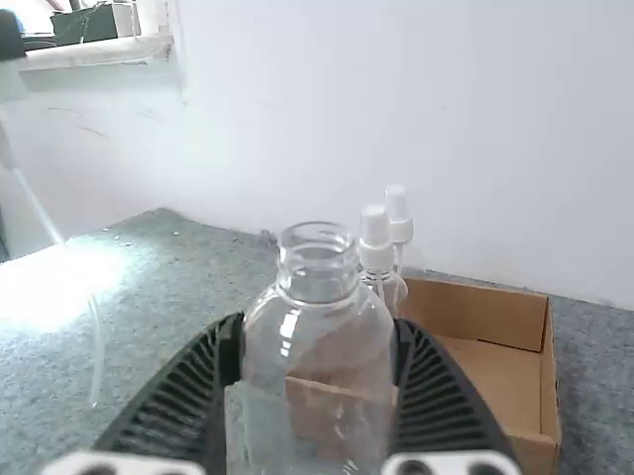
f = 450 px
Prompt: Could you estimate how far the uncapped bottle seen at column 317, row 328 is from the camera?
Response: 3.8 in

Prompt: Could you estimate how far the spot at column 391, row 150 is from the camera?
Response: 19.9 in

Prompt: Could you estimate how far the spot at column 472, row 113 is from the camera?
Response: 17.6 in

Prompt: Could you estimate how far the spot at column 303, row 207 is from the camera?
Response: 23.7 in

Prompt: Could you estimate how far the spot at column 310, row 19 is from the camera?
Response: 19.8 in

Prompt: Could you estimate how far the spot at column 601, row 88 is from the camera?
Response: 15.0 in

